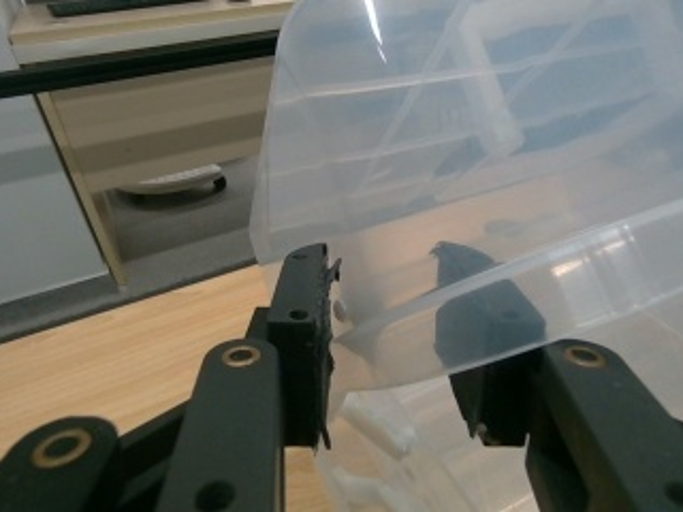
How far does the camera sit from the spot at x=566, y=419?
=> approximately 0.06 metres
From this vantage point, how far off is the spot at x=229, y=263?
=> approximately 1.52 metres
Estimate the true distance between the spot at x=566, y=419 and the spot at x=137, y=88.
=> approximately 1.37 metres
What's the distance from my viewpoint to the spot at x=137, y=88?
=> approximately 1.21 metres
Let me know whether the spot at x=159, y=30 is farther from the camera than 2.3 metres.
=> no
Could you tell me how far apart the spot at x=159, y=30 and the spot at x=97, y=26 really are?
=> approximately 0.15 metres
Between the spot at x=97, y=26 and the spot at x=26, y=304, which is at greater depth?
=> the spot at x=26, y=304
